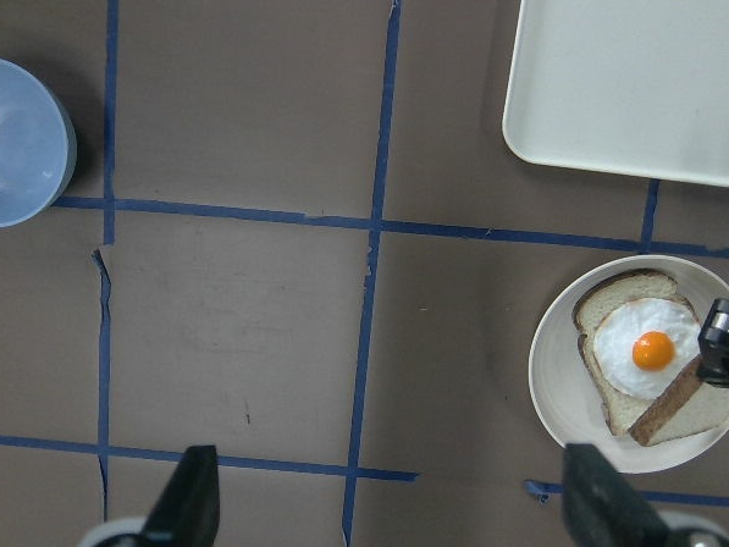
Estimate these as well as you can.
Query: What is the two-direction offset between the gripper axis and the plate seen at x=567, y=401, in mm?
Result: right by 196 millimetres, then down by 114 millimetres
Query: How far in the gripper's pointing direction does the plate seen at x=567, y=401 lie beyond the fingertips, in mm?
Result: 351 millimetres
